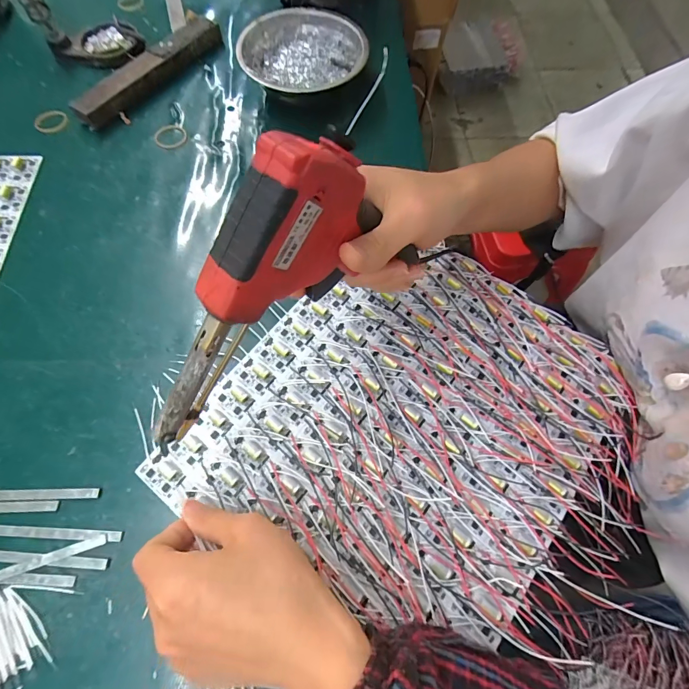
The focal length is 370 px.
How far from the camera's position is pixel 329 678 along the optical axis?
163 millimetres

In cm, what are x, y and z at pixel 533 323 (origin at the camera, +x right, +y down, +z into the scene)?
(15.3, -1.7, 29.8)

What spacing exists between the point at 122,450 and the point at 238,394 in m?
0.089

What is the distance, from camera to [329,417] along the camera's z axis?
26.6cm

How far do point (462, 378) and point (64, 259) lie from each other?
0.348 m

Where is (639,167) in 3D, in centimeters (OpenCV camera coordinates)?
(21.4, -12.8, 26.7)

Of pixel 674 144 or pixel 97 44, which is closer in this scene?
pixel 674 144

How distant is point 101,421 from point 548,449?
318 mm

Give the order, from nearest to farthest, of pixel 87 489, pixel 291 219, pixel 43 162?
pixel 291 219
pixel 87 489
pixel 43 162

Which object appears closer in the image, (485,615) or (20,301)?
(485,615)

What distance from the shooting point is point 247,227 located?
0.502 feet

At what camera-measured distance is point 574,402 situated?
0.275 meters

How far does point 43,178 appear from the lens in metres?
0.356

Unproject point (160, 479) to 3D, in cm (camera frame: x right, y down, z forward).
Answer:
(-12.6, 9.2, 25.2)

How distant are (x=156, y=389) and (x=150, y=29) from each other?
45.8 cm

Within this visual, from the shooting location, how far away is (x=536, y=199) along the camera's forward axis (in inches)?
13.02

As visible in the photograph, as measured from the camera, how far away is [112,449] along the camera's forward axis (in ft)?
0.851

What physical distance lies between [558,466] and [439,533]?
3.80 inches

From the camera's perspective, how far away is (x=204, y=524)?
0.215m

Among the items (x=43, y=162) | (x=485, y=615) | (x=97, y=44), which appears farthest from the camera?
(x=97, y=44)

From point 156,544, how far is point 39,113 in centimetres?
46.0

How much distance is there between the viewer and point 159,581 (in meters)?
0.174

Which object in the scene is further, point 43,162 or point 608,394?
point 43,162
